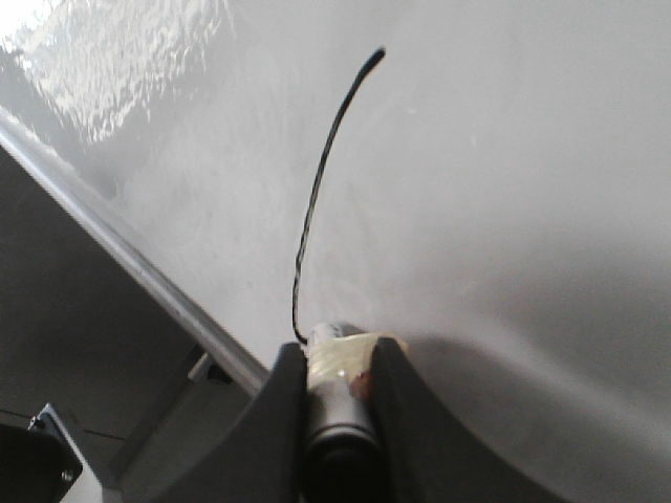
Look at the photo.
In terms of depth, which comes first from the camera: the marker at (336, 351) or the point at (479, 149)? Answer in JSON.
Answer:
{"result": "marker at (336, 351)"}
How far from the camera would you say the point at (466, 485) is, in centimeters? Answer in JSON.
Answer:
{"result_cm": 6}
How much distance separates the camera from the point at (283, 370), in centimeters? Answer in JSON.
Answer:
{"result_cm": 10}
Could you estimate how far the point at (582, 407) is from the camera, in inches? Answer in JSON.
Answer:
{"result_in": 6}
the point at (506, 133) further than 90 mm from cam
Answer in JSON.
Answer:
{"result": true}
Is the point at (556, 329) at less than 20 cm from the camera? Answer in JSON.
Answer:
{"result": true}
